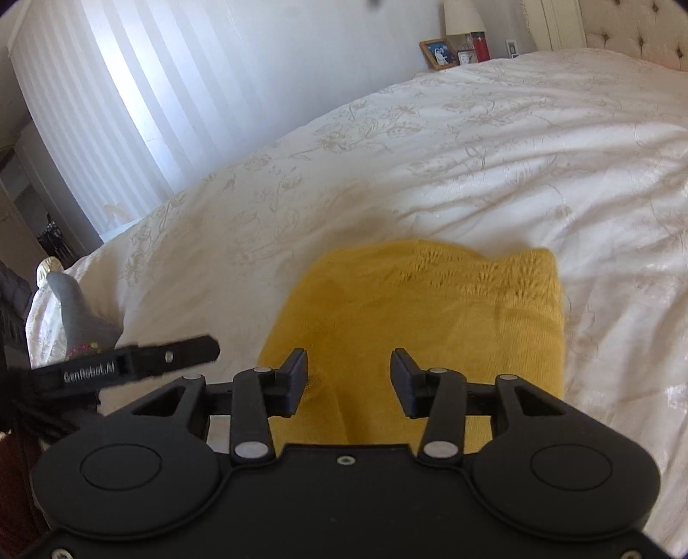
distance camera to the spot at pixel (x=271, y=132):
122.0 centimeters
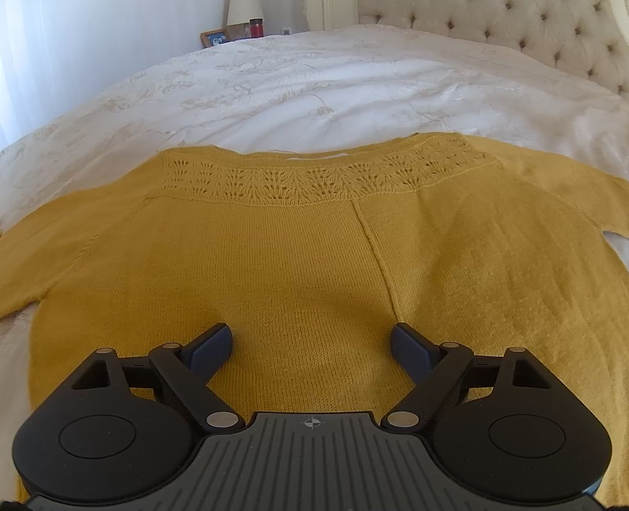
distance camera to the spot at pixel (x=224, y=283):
15.0 centimeters
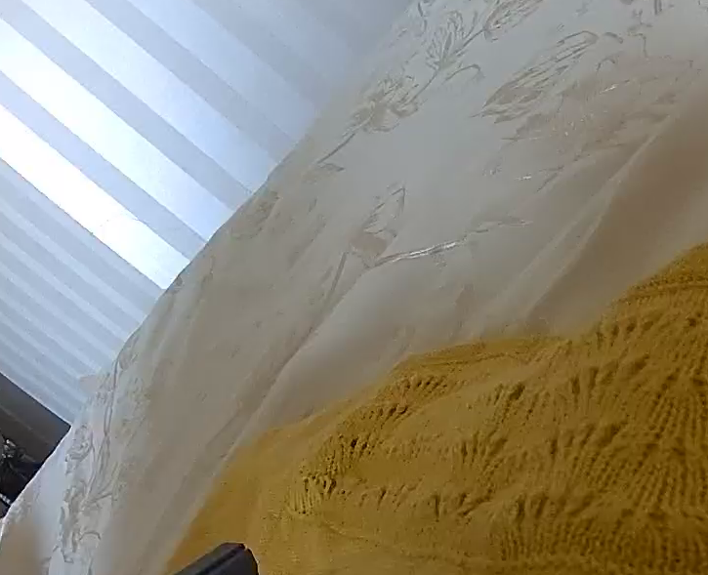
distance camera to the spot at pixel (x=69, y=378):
183.4 centimeters
